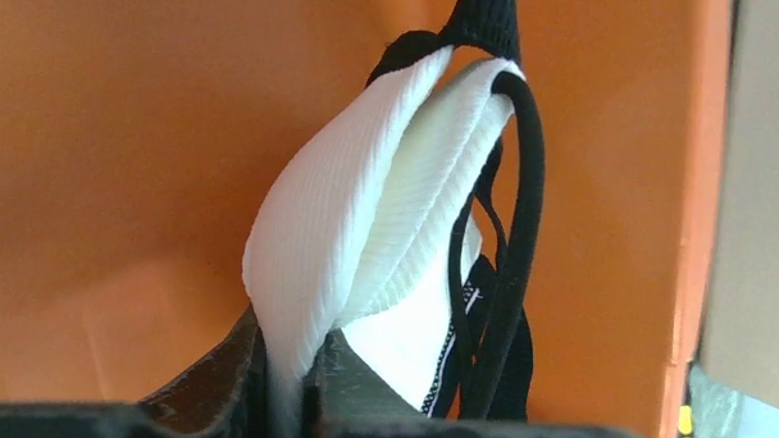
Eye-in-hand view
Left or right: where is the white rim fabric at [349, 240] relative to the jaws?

right

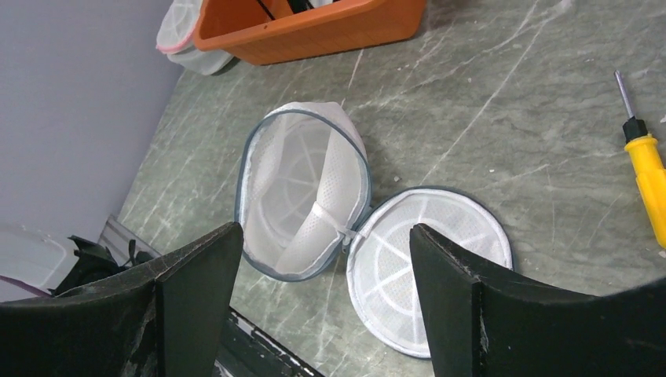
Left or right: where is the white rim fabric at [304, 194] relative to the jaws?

left

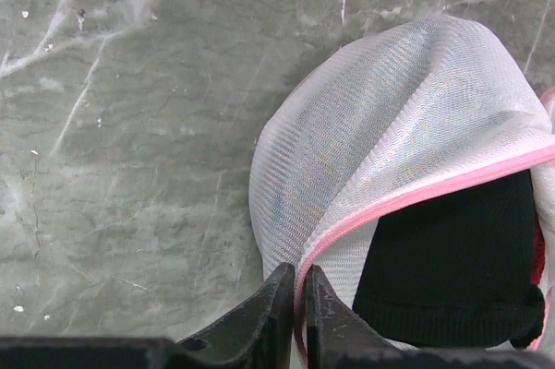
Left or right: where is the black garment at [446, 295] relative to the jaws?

right

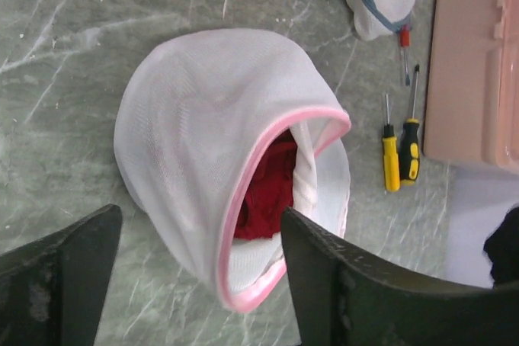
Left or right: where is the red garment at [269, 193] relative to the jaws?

right

